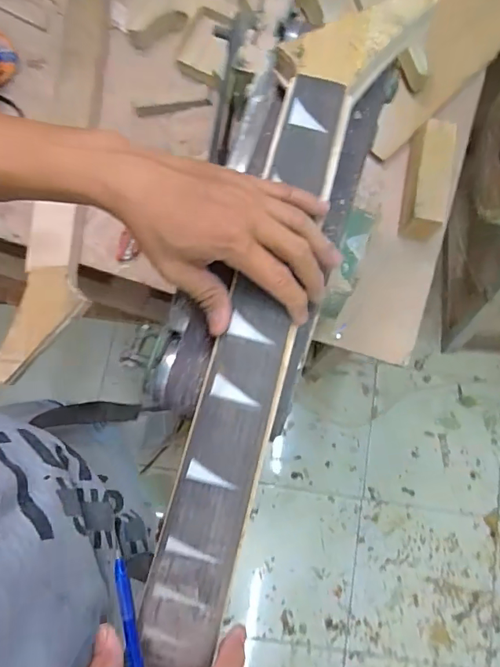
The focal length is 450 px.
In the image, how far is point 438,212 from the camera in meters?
0.626

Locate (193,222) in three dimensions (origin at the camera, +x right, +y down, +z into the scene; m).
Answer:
(-0.037, -0.073, 0.306)

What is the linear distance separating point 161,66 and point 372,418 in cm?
102.1

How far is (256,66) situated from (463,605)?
1394 millimetres

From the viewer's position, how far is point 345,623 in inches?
47.83

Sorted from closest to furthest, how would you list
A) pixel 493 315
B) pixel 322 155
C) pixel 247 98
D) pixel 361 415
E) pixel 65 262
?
1. pixel 322 155
2. pixel 247 98
3. pixel 65 262
4. pixel 493 315
5. pixel 361 415

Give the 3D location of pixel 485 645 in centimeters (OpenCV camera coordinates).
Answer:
(64.5, 85.3, 118.4)

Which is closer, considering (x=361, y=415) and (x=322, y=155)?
(x=322, y=155)

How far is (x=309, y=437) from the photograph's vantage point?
1.325m

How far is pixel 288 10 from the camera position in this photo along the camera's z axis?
18.42 inches

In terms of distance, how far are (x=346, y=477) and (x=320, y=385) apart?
27.9 cm

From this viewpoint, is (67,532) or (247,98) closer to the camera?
(67,532)

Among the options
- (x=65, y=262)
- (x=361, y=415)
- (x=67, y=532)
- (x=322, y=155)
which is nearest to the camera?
(x=67, y=532)

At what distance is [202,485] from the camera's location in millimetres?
329

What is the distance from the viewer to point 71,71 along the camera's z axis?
0.776 metres

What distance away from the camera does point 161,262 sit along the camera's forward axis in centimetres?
33.0

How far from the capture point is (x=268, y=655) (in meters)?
1.212

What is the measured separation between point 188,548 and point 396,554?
1130 millimetres

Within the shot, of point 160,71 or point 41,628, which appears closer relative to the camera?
point 41,628

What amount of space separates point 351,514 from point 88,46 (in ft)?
4.071

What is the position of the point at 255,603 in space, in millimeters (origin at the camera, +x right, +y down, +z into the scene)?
(18, 750, 1246)

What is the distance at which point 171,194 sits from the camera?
30.7 cm

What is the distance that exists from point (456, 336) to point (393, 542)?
0.615 metres
